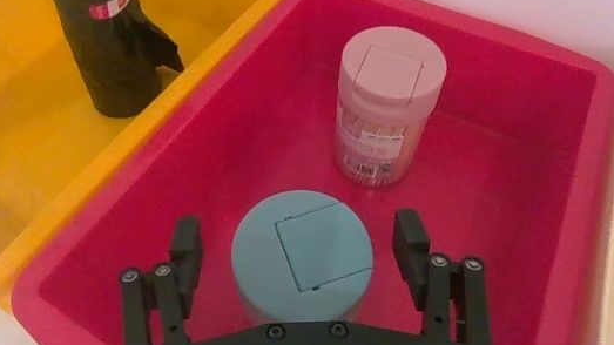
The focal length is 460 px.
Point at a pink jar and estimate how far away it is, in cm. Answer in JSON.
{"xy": [392, 70], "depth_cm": 21.5}
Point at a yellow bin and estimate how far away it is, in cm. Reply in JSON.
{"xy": [9, 147], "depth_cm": 29.5}
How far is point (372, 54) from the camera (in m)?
0.221
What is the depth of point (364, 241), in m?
0.161
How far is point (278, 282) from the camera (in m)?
0.152
